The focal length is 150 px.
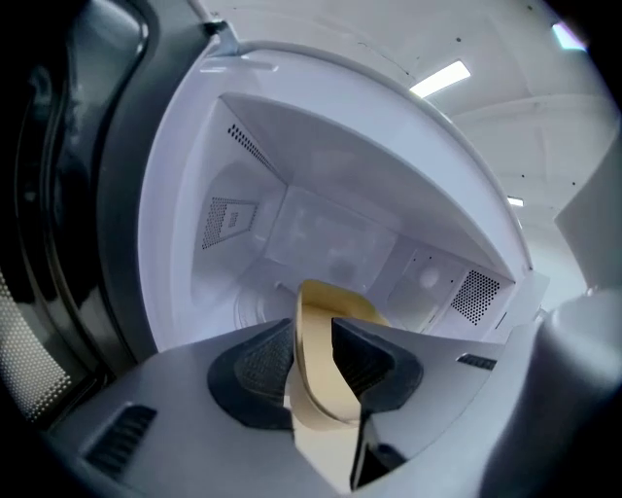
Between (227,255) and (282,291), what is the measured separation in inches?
3.99

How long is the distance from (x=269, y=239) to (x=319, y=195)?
0.462 ft

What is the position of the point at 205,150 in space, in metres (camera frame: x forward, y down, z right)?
(0.052, -0.046, -0.050)

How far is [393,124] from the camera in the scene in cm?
4.5

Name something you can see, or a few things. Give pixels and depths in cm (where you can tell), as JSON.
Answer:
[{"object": "microwave", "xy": [320, 225], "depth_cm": 30.7}, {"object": "food container", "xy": [334, 303]}]

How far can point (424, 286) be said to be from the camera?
7.89 inches

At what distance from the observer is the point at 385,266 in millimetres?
323

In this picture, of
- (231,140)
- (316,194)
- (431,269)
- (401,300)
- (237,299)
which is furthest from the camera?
(316,194)

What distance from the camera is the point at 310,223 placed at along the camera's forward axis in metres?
0.306

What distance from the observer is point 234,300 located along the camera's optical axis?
0.170 m

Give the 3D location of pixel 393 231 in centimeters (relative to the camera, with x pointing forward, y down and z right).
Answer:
(30.9, -3.7, 18.3)

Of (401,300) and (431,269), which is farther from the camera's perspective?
(401,300)

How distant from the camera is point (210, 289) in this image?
0.141m

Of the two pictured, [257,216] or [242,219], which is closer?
[242,219]

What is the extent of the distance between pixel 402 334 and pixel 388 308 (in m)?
0.232

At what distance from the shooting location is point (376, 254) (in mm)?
324

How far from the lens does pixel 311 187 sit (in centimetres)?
24.0

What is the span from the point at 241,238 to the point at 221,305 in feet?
0.369
